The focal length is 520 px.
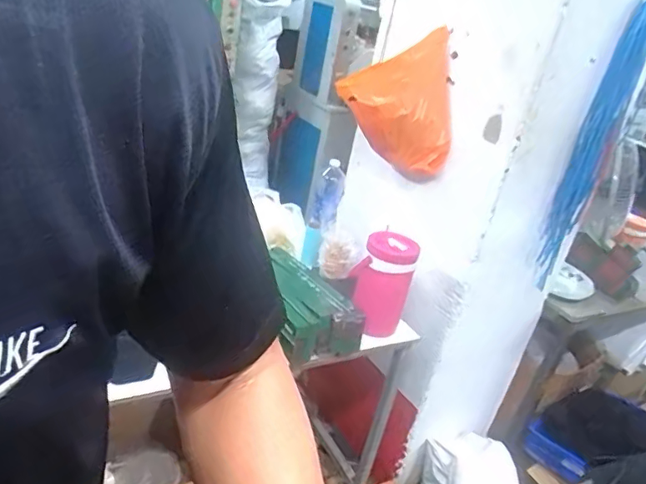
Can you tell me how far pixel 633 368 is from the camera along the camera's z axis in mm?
2226

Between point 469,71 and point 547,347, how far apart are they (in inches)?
43.57

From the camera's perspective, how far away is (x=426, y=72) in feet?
4.520

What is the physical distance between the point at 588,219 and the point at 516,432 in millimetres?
904

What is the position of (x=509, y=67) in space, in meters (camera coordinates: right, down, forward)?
(0.473, -0.443, 1.314)

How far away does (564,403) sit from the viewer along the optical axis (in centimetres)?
206.3

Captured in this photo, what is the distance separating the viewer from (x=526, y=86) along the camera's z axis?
4.281 feet

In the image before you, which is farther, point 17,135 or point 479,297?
point 479,297

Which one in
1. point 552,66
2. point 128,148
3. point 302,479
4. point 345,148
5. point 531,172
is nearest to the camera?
point 128,148

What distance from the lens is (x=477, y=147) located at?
143.1 centimetres

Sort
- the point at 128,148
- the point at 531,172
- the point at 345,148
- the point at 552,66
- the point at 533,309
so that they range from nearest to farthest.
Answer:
1. the point at 128,148
2. the point at 552,66
3. the point at 531,172
4. the point at 533,309
5. the point at 345,148

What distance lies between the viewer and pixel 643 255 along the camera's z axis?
6.431 ft

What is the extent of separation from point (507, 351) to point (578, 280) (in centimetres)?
47.3

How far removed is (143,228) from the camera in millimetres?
226

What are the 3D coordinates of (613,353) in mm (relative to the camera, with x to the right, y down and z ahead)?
(1283, 493, 2295)

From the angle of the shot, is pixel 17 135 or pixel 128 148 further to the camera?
pixel 128 148

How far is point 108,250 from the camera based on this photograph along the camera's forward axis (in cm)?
20.7

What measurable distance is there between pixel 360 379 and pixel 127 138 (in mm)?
1696

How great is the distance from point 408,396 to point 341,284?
549 millimetres

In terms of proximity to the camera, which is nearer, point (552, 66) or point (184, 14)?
point (184, 14)

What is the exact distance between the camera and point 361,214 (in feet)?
5.974

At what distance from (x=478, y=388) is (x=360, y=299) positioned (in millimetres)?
611

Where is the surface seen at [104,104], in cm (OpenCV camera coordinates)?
(-8.5, -5.3, 20.1)
